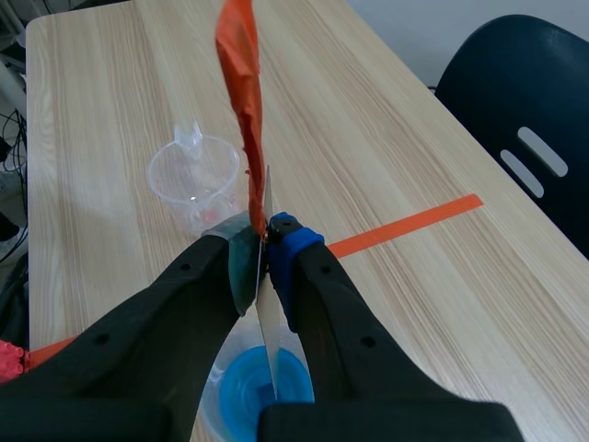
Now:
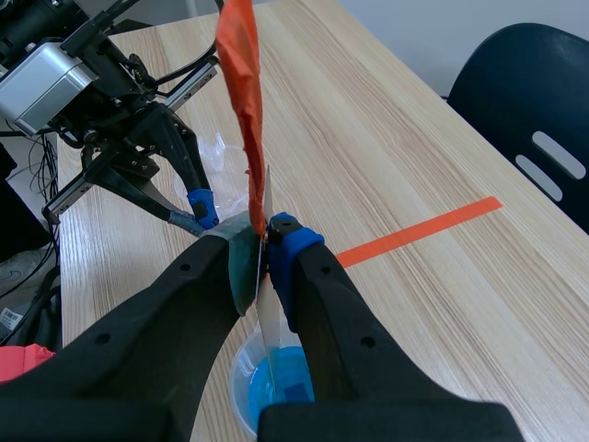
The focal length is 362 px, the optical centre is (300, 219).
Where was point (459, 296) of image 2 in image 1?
[436, 295]
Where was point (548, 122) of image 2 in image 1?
[535, 118]
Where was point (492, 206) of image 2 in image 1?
[473, 204]
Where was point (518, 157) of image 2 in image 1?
[503, 152]
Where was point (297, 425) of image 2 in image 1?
on the gripper
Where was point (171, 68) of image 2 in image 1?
[151, 47]
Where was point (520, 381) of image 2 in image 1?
[490, 382]
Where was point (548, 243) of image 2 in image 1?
[527, 243]
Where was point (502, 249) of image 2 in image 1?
[480, 248]
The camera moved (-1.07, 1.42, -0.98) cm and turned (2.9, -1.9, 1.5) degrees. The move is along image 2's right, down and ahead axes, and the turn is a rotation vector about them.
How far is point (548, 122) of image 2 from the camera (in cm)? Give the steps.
Same point in image 1: (535, 118)
Lens distortion: small
Without the rotation = (535, 118) rotated by (-2.9, 1.9, -1.5) degrees = (547, 129)
Disparity in y = 129 - 122 = 7 px, too small to triangulate
Depth ~ 58.7 cm
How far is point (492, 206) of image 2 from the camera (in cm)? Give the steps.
Same point in image 1: (473, 204)
Lens distortion: small
Without the rotation = (473, 204) rotated by (-2.9, 1.9, -1.5) degrees = (488, 217)
Disparity in y = 217 - 206 = 11 px
Pixels from centre = 217 - 219 = -2 px
Depth = (focal length * move down - pixels from centre * move ahead) / disparity = (362 * 1.42 - (-2) * (-0.98)) / 11 = (514.04 - 1.96) / 11 = 512.08 / 11 = 46.6 cm
